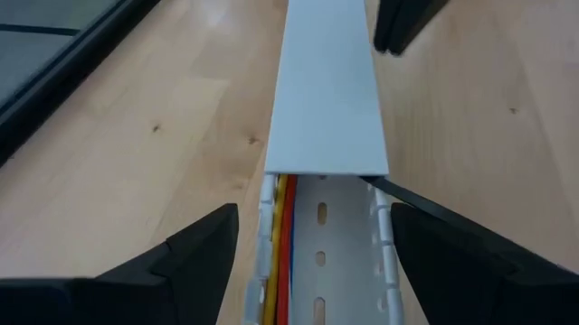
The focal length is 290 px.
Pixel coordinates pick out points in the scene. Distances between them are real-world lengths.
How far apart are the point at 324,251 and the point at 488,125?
13.5 cm

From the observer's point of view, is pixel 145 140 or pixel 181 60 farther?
pixel 181 60

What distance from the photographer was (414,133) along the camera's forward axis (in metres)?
0.185

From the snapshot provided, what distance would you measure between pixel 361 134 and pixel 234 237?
6.4cm

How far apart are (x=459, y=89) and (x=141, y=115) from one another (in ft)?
0.744

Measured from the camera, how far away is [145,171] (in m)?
0.181

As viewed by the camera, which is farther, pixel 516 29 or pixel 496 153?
pixel 516 29

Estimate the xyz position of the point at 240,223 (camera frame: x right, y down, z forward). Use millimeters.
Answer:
(-28, 31, 157)

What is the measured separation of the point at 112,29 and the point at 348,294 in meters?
0.288

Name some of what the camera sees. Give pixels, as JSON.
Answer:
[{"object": "cables", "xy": [282, 253]}]

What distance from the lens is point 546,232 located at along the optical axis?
5.68 inches

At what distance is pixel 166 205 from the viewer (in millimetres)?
166

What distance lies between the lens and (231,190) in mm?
170

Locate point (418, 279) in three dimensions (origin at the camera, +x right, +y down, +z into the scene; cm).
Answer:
(3.9, 3.5, 8.9)

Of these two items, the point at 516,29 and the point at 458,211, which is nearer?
the point at 458,211

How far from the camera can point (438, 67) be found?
0.721 ft

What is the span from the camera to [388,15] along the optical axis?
4.09 inches

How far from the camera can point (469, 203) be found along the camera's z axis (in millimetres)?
156
